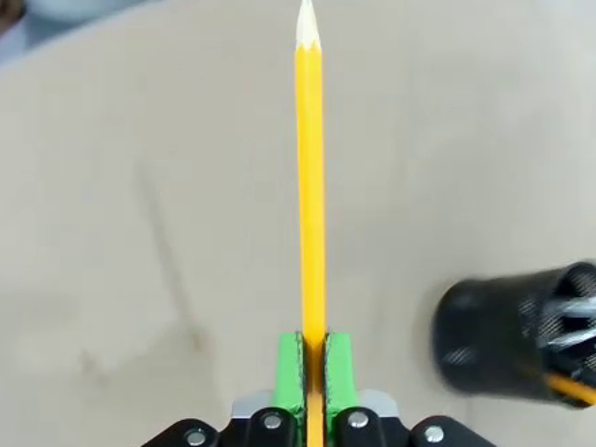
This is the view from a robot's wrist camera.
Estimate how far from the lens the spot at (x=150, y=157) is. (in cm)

The depth of the spot at (x=150, y=157) is 26.6 centimetres.

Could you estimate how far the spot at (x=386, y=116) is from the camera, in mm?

In this image, the depth of the spot at (x=386, y=116) is roughly 323 millimetres.

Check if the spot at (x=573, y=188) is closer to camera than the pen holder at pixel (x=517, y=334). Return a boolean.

false

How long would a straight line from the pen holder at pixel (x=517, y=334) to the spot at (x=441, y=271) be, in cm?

distance from the pen holder at pixel (x=517, y=334) to the spot at (x=441, y=271) is roughly 9.1 centimetres

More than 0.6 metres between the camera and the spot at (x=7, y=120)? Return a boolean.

false

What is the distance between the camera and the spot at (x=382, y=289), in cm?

The spot at (x=382, y=289) is at a depth of 30.2 centimetres.

